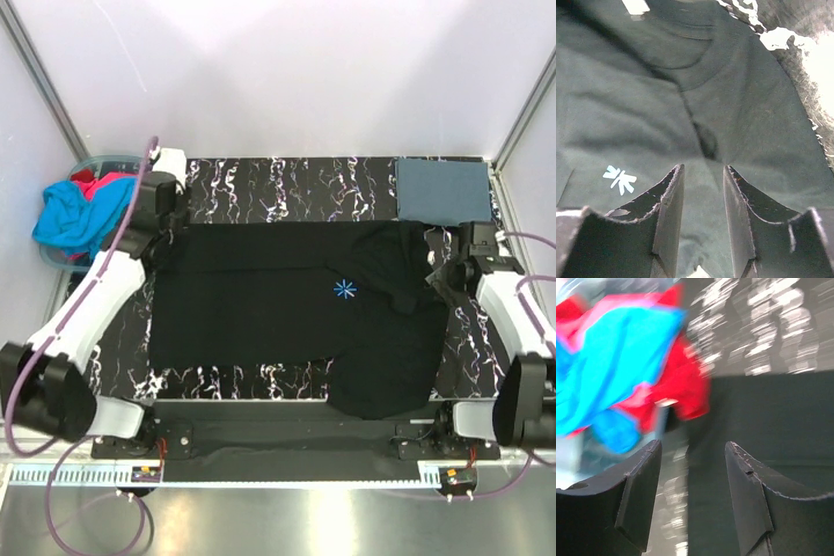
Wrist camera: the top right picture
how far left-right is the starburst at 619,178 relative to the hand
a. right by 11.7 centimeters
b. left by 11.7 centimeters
b

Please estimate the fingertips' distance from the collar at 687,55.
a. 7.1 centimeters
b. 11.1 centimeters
b

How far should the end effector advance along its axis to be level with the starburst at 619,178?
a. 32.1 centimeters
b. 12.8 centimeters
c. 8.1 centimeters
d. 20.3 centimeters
c

